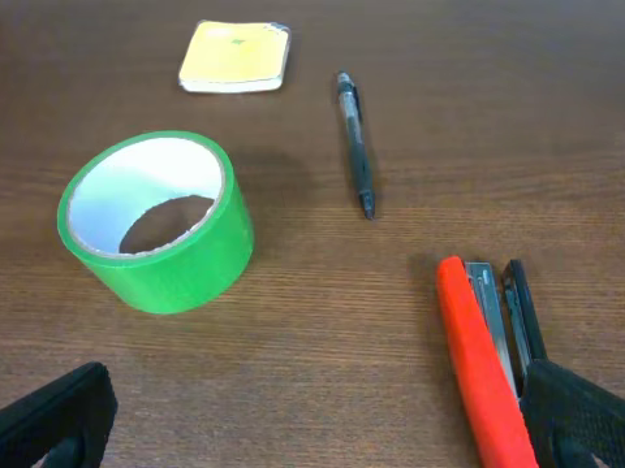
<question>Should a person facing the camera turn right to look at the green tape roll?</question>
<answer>yes</answer>
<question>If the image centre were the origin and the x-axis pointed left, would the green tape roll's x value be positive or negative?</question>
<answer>positive</answer>
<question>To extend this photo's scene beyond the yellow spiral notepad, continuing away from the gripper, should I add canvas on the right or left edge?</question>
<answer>left</answer>
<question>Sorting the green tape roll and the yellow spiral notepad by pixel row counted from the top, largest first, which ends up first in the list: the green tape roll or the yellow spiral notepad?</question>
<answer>the green tape roll</answer>
